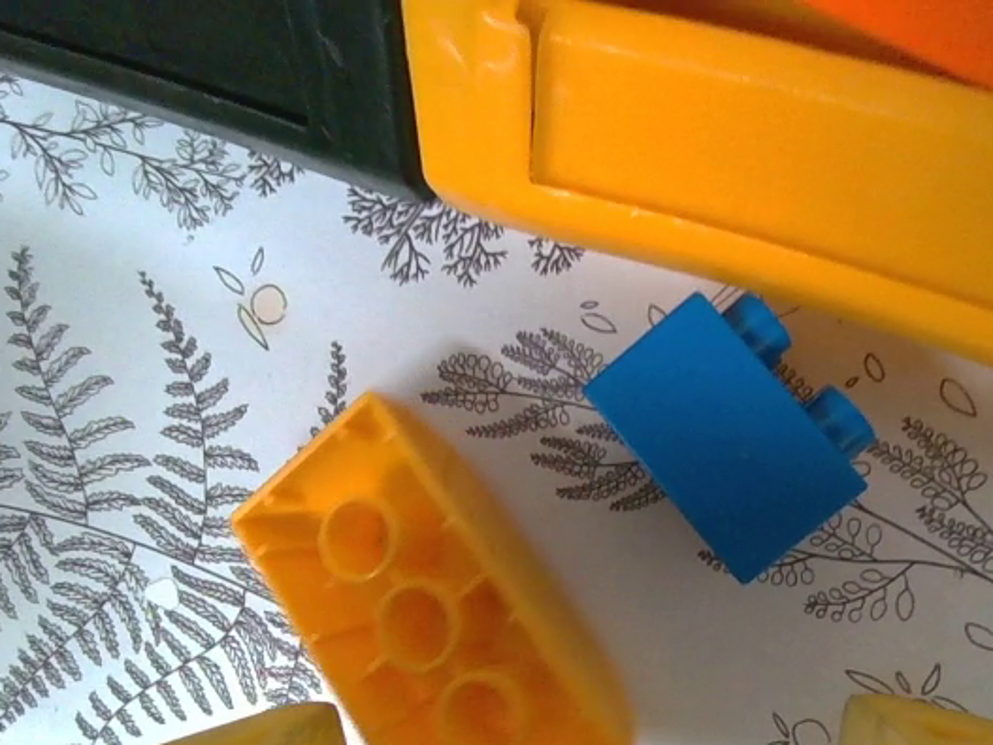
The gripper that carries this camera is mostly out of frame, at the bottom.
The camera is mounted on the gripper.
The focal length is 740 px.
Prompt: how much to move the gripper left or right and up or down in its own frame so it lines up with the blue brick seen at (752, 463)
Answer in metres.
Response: It's 0.019 m right and 0.033 m up.

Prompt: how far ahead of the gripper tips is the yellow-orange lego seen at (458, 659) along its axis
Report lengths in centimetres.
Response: Estimated 1.4 cm.

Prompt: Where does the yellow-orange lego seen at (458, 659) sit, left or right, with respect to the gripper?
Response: Hmm, left.

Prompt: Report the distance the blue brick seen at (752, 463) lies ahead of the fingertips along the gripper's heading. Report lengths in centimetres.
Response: Close to 1.1 cm.

